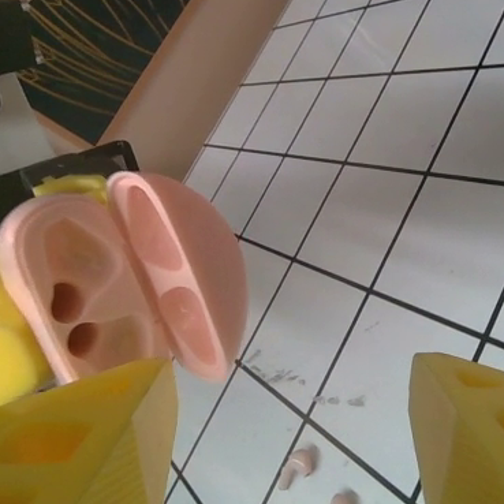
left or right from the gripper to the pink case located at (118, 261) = left
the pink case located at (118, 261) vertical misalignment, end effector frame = 0.4 centimeters up
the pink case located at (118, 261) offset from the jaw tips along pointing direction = 3.1 centimeters
